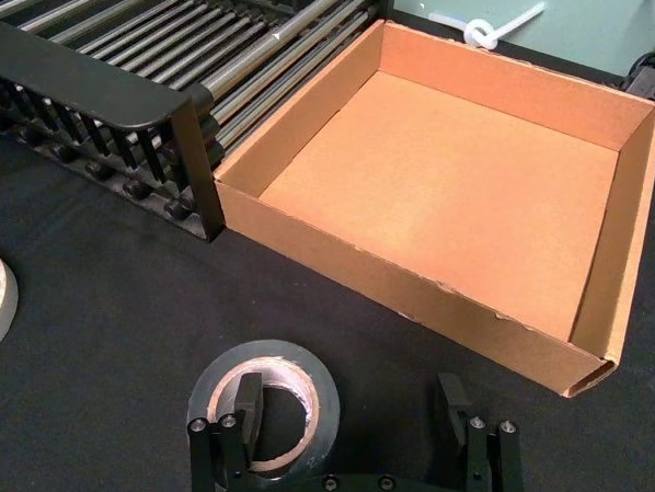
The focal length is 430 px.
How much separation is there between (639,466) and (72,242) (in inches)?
11.80

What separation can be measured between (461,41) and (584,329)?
0.971 ft

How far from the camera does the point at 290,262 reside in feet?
0.781

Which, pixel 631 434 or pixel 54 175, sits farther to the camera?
pixel 54 175

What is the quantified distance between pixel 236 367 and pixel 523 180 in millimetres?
213

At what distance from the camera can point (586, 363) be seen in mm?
169

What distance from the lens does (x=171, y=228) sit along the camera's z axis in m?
0.253

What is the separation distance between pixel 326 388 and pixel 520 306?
0.113 metres

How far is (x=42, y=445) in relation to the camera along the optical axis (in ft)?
0.590

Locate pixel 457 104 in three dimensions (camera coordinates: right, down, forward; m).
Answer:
(0.099, -0.107, 0.328)

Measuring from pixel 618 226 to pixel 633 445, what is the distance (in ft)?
0.362

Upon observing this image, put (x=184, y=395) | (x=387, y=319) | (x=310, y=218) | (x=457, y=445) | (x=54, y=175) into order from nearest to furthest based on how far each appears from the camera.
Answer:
(x=457, y=445) < (x=184, y=395) < (x=387, y=319) < (x=310, y=218) < (x=54, y=175)

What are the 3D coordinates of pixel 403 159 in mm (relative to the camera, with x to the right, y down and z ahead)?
(51, -58, 289)

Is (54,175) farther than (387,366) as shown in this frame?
Yes

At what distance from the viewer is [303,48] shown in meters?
0.263

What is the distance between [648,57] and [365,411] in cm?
30.7

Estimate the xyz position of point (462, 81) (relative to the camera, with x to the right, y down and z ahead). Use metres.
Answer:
(0.101, -0.123, 0.324)

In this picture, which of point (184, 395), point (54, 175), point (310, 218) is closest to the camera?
point (184, 395)

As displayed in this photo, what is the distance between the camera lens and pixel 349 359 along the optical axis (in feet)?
0.667

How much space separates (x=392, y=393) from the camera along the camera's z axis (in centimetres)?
19.4

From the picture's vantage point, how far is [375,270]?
0.666ft

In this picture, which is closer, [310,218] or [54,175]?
[310,218]

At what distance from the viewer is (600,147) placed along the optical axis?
29.9 centimetres
